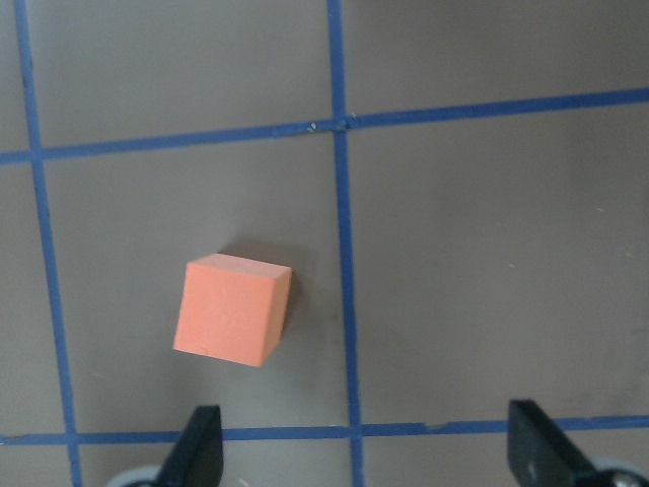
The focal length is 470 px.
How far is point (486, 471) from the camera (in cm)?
36.3
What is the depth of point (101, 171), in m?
0.373
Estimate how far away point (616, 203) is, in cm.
33.5
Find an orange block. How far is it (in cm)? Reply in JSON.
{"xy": [235, 296], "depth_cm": 30.7}
